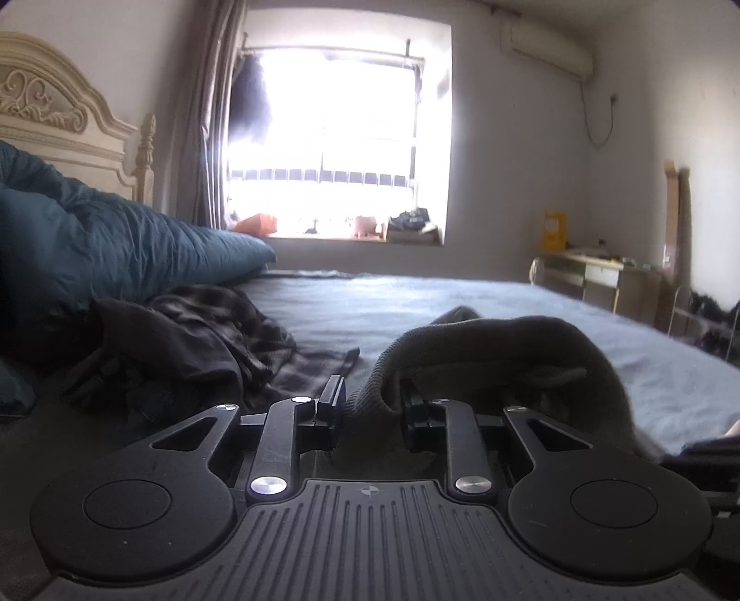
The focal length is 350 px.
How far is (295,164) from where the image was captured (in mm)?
2349

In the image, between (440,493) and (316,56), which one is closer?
(440,493)

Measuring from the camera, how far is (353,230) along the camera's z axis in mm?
2485

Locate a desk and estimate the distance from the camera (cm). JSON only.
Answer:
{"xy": [601, 282], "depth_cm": 165.2}

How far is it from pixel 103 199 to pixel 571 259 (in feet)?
7.444

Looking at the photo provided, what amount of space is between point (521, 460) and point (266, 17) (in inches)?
110.32

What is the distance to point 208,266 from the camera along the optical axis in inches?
35.27

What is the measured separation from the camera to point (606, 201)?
6.669 feet

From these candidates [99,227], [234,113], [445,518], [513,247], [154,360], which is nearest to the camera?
[445,518]

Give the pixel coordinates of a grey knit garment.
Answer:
(500, 352)

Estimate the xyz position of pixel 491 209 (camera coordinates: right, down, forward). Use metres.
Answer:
(0.780, -0.639, 2.180)

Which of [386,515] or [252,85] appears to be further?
[252,85]

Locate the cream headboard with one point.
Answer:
(56, 120)

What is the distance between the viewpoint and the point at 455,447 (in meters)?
0.077

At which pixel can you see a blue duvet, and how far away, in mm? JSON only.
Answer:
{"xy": [116, 250], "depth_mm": 542}

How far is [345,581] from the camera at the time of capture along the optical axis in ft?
0.129

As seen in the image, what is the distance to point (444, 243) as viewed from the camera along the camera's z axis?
87.45 inches

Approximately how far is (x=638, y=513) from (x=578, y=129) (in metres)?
2.935

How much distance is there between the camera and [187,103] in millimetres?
1653

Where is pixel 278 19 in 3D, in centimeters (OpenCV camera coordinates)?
(-68.9, -205.4, 180.1)

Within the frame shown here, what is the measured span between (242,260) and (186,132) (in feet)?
4.164

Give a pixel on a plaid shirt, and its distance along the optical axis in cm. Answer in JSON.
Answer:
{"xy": [199, 342], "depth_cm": 39.3}
